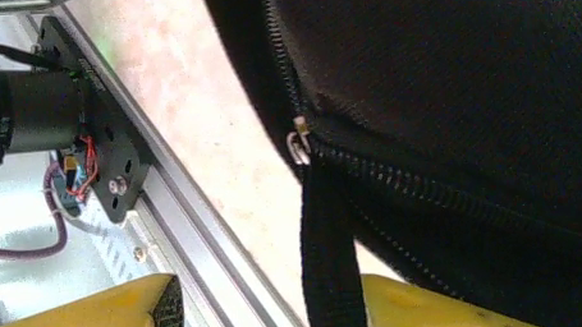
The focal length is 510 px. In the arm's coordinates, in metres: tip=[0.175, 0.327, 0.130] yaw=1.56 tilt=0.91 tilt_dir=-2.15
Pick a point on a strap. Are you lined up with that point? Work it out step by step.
Strap: pixel (335, 308)
Where the gripper would land, going straight down: (512, 207)
Error right in the picture ~ 0.010 m (measured parallel to the ground, though from here the point appears left of the landing spot)
Error up in the picture ~ -0.001 m
Picture right, in the arm's axes = (cos(yaw), sin(yaw)) = (cos(1.56), sin(1.56)) = (0.011, 1.000)
Picture up, in the arm's axes = (-sin(yaw), cos(yaw)) = (-1.000, 0.011)
Move = error right * picture right + error up * picture up = 0.010 * (0.011, 1.000) + (-0.001) * (-1.000, 0.011) = (0.001, 0.010) m
New position = tip + move = (0.175, 0.327) + (0.001, 0.010) = (0.176, 0.337) m
Length of the move = sqrt(0.001**2 + 0.010**2) = 0.010 m
Lined up (within 0.02 m)? 0.010 < 0.02, so yes
